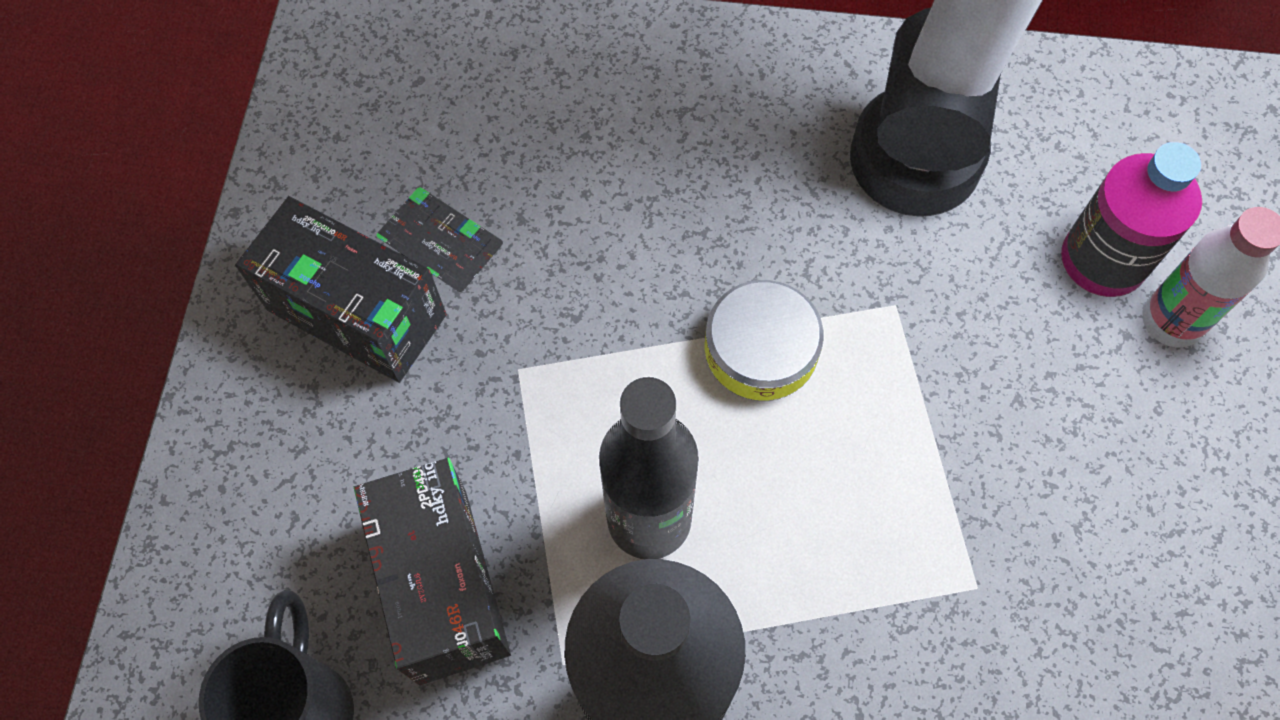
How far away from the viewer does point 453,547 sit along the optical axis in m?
0.75

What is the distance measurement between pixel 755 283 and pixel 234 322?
393 millimetres

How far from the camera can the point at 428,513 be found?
763mm

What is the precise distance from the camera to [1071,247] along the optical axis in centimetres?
89.5

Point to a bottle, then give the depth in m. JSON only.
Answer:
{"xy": [654, 645], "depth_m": 0.501}

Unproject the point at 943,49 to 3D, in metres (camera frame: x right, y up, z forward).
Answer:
(0.199, 0.204, 0.784)

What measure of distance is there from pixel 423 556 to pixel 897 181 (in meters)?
0.45

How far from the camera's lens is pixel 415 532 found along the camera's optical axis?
75.8cm

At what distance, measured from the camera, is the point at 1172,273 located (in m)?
0.85

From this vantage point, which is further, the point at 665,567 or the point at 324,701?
the point at 324,701

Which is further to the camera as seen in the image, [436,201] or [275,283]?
[436,201]

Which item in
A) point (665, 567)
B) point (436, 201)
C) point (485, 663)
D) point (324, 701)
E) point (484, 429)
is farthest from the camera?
point (436, 201)

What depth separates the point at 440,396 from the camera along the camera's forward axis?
878 millimetres

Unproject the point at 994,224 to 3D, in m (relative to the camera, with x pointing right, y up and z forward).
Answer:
(0.276, 0.105, 0.928)

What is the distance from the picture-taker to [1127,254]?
84.4cm

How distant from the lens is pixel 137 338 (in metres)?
1.79

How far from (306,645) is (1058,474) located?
1.745 feet

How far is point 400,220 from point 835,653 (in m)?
0.46
